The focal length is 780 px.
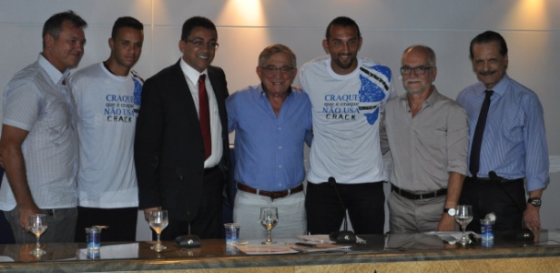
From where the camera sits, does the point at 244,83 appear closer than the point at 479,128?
No

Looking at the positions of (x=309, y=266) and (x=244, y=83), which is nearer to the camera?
(x=309, y=266)

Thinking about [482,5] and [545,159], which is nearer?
[545,159]

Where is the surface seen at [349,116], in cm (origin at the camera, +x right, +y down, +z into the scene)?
(41, -12, 469)

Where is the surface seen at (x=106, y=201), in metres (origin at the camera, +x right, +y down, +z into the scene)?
(-1.02, 0.38, 4.60)

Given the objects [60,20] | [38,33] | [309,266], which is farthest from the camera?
[38,33]

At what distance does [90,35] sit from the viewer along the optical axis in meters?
5.59

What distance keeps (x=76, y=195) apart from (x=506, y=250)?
96.3 inches

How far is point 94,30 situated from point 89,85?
1125mm

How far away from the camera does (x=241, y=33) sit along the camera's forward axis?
5.78 m

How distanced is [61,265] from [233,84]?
286 centimetres

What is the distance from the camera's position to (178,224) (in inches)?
176

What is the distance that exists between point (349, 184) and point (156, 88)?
1276 mm

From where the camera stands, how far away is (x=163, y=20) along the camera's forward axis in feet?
18.6

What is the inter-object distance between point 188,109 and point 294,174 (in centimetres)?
78

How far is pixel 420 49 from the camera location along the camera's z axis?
179 inches

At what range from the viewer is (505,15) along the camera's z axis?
6.02m

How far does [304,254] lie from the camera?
3.33 m

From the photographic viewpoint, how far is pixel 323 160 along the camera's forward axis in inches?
186

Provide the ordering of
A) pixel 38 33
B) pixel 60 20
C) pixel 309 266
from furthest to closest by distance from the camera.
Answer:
pixel 38 33 → pixel 60 20 → pixel 309 266

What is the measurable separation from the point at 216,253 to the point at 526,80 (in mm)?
3590

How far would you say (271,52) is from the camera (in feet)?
15.4

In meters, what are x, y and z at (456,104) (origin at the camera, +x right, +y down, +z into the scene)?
(1.03, -0.19, 4.57)
